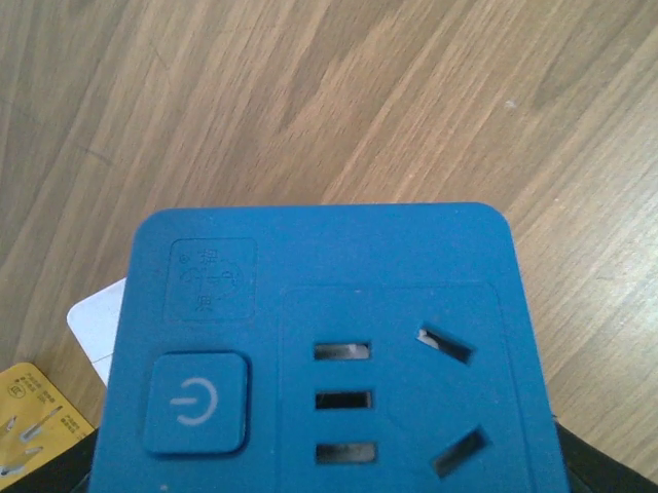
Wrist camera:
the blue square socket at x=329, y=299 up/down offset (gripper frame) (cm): up by 4.1
